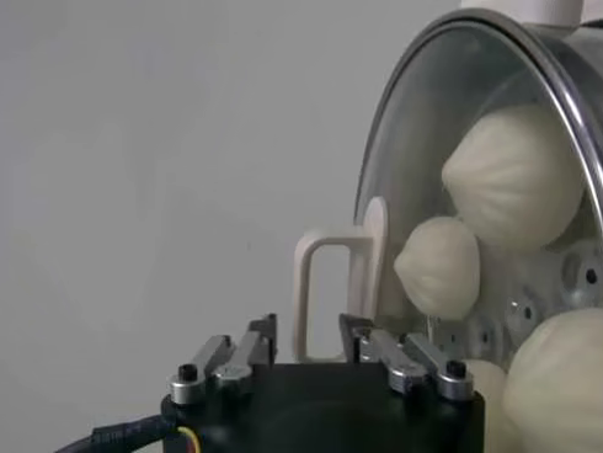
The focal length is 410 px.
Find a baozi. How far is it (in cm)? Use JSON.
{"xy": [512, 172], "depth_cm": 20.0}
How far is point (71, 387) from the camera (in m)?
0.599
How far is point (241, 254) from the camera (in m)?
0.570
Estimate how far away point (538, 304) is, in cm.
22.4
